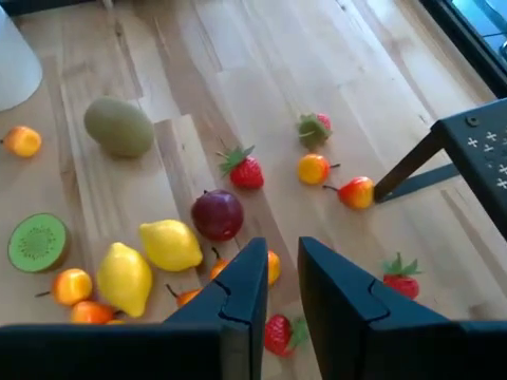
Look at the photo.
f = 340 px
[request] which direction does the yellow lemon need to be dragged to reach the halved kiwi at column 38, row 242, right or left?
[reply] left
[request] Would you say the halved kiwi at column 38, row 242 is wider than 0.03 m? (Y/N)
[reply] Y
[request] Keeping the dark-red plum where it is, which way must the halved kiwi at column 38, row 242 be moved to reach it, right or left?
[reply] right
[request] Which way along the image's horizontal axis does the whole brown kiwi at column 119, row 126 need to go to meet the dark-red plum? Reply with left or right.
[reply] right
[request] Which direction in the image, down or up, should the whole brown kiwi at column 119, row 126 be moved toward the yellow lemon?
[reply] down
[request] Which direction in the image, down or up, should the halved kiwi at column 38, row 242 be moved toward the whole brown kiwi at column 119, row 126?
[reply] up
[request] In image coordinates, must the dark-red plum move up or down to reach the whole brown kiwi at column 119, row 126?
[reply] up
